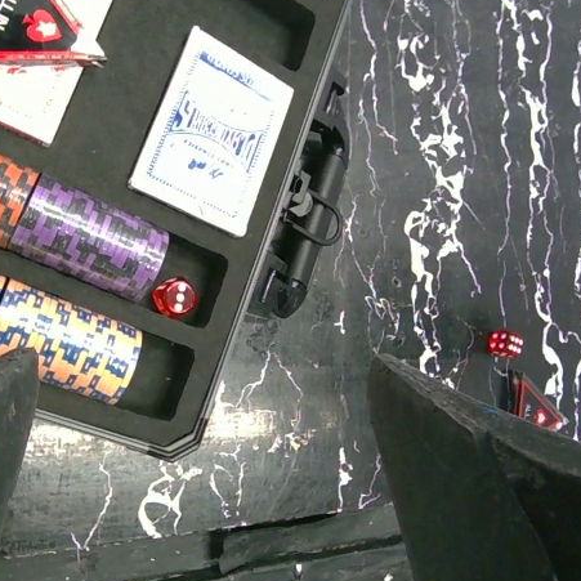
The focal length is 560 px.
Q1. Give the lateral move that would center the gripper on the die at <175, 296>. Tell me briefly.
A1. Something like 1.5 centimetres left.

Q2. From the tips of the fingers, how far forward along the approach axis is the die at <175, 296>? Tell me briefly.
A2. 10.4 centimetres more.

